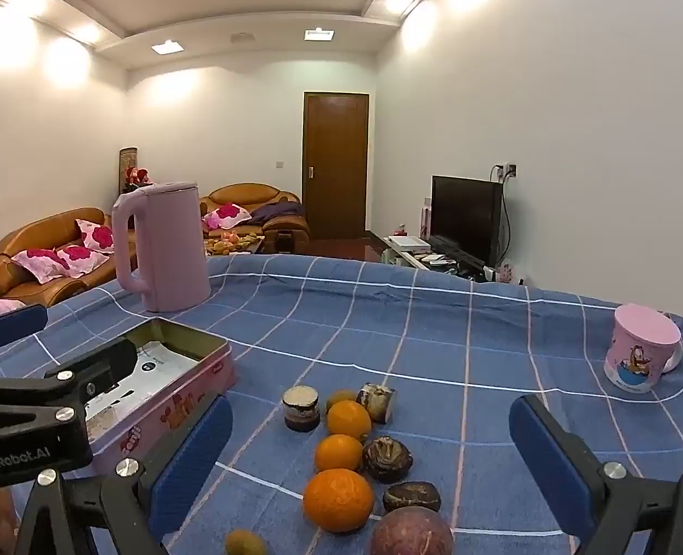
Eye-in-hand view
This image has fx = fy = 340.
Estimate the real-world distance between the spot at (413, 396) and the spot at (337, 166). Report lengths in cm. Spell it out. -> Four hundred forty-one centimetres
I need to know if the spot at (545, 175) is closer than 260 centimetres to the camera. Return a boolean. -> True
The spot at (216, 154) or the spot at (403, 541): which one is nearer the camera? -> The spot at (403, 541)
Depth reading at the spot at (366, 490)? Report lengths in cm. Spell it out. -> Eighteen centimetres
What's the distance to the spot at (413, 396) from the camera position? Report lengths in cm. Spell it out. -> Thirty-two centimetres
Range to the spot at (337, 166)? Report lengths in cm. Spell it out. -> Four hundred forty-one centimetres
